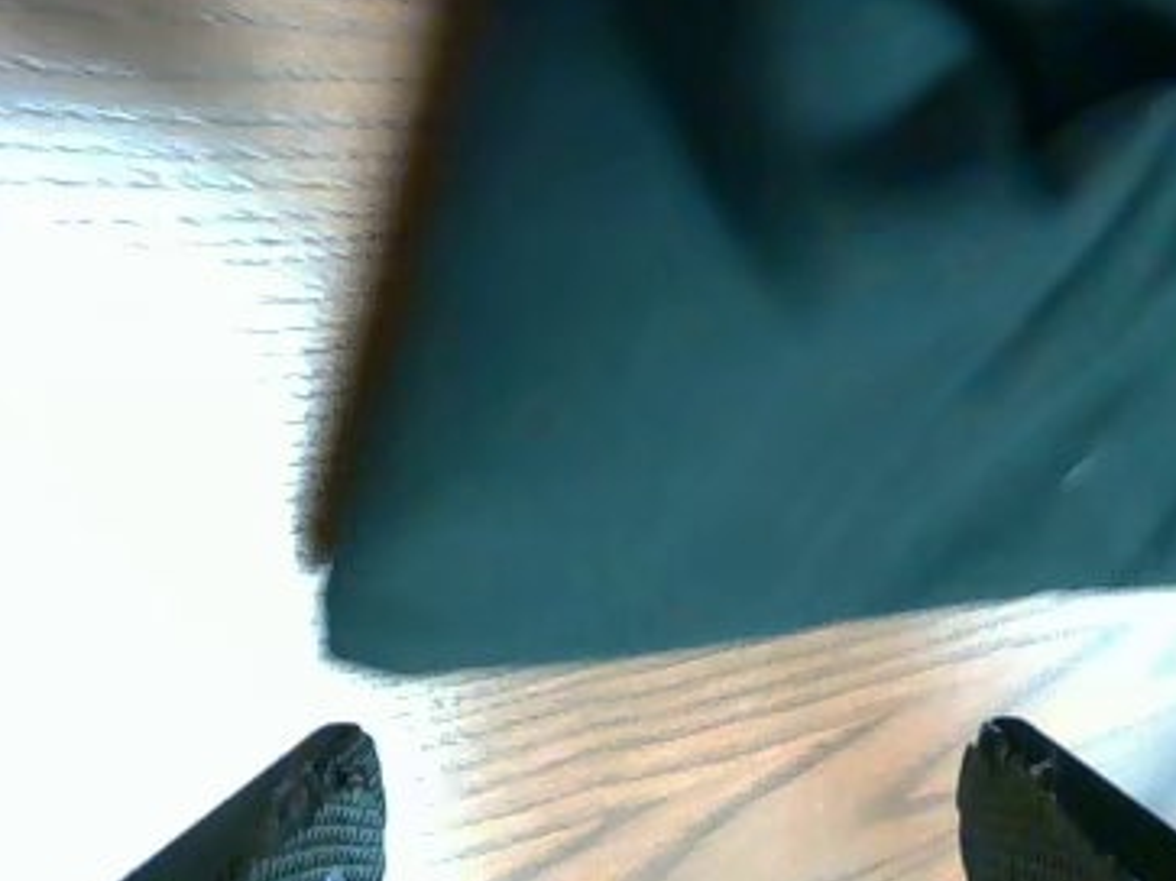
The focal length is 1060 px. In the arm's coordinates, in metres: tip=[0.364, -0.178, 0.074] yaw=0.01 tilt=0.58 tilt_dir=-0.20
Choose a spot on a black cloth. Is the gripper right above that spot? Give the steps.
Black cloth: pixel (921, 309)
Spot straight below the gripper: (361, 367)
Offset right in the picture: about 0.087 m
Offset up in the picture: about -0.002 m
Picture right, in the arm's axes = (cos(yaw), sin(yaw)) = (cos(0.01), sin(0.01)) = (1.000, 0.010)
Picture up, in the arm's axes = (-sin(yaw), cos(yaw)) = (-0.010, 1.000)
Move = offset right * picture right + offset up * picture up = 0.087 * (1.000, 0.010) + (-0.002) * (-0.010, 1.000) = (0.087, -0.001) m
Goal = tip + move = (0.364, -0.178) + (0.087, -0.001) = (0.451, -0.179) m
Length of the move = sqrt(0.087^2 + (-0.001)^2) = 0.087 m
Lined up (within 0.02 m)? 0.087 >= 0.02, so no
